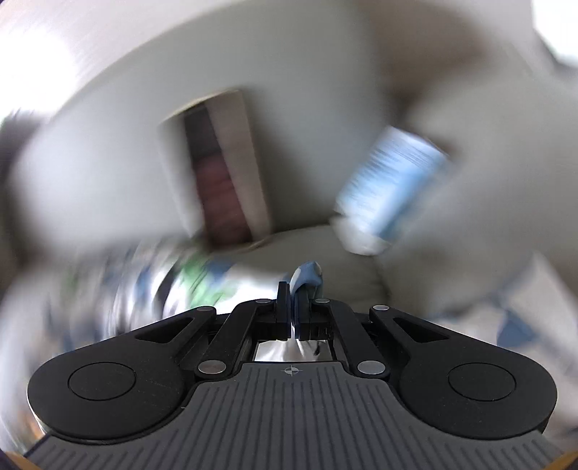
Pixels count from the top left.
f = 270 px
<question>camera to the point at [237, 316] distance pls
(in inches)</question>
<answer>about 3.2 in</answer>
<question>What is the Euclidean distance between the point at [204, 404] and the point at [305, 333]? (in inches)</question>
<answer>about 1.9 in</answer>
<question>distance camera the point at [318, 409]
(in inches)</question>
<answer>about 1.9 in</answer>
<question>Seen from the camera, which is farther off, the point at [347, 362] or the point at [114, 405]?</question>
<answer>the point at [347, 362]</answer>
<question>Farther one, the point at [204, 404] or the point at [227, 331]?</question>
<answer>the point at [227, 331]</answer>
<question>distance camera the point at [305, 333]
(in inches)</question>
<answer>about 3.5 in</answer>
